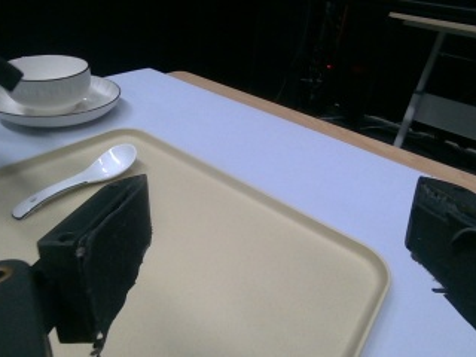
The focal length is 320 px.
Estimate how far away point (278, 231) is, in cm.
31.7
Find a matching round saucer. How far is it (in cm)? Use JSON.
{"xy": [42, 119], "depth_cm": 41.9}
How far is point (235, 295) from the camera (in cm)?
25.3
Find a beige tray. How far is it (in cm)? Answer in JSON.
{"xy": [261, 286], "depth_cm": 26.2}
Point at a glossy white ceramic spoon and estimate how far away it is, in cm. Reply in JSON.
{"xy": [116, 159], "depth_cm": 36.6}
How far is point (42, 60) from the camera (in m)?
0.488
